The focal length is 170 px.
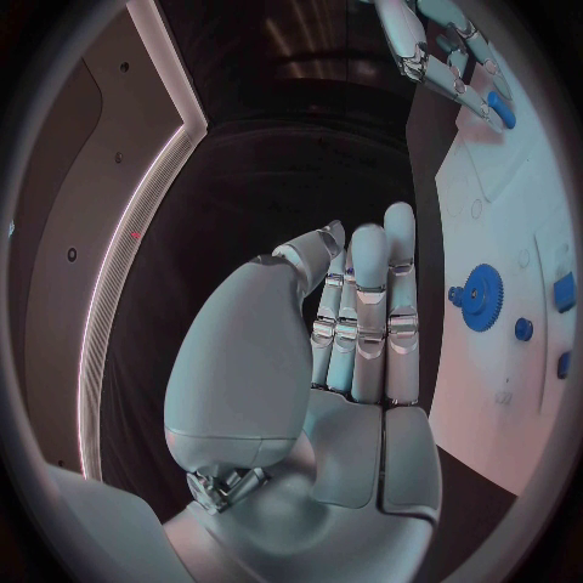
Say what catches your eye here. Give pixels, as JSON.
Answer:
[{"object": "gear", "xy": [484, 295]}]

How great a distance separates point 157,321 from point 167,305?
9.9 centimetres

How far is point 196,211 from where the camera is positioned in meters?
0.876

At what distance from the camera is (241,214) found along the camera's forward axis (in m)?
0.776

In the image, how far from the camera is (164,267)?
32.09 inches

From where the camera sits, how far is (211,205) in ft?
2.797

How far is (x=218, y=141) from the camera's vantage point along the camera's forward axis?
3.520ft

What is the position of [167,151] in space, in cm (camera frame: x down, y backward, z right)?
(-100.8, -100.6, -112.6)

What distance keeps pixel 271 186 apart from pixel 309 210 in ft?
0.818

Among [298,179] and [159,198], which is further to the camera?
[159,198]

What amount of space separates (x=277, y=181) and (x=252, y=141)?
1.495 ft

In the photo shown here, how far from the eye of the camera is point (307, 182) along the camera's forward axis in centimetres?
74.0

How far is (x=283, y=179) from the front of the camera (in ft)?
2.552

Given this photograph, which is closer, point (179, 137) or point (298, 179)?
point (298, 179)

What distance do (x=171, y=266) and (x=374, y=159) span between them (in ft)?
3.974

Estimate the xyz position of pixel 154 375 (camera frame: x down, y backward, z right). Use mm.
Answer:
(341, -638, -718)

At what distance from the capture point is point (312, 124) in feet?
2.845
